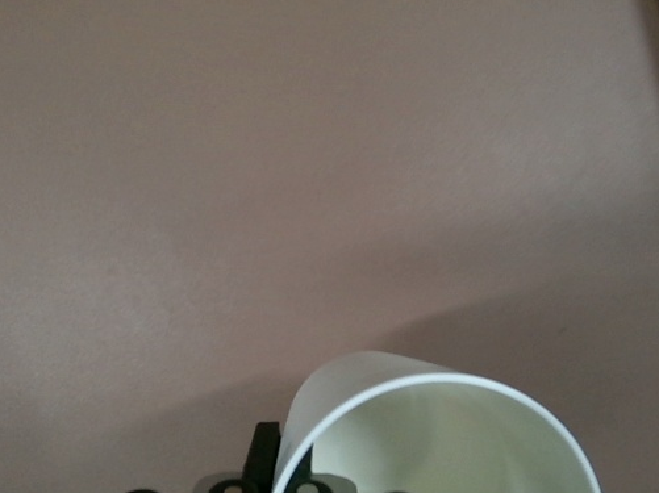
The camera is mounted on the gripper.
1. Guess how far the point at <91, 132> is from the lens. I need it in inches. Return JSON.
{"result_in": 10.7}
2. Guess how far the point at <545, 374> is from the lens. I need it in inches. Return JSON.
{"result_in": 10.8}
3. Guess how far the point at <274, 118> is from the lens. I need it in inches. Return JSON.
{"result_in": 10.9}
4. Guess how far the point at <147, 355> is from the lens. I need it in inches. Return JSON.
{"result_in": 10.4}
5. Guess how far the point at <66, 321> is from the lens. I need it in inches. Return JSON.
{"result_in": 10.4}
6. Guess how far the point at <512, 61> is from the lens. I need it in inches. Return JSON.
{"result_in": 11.3}
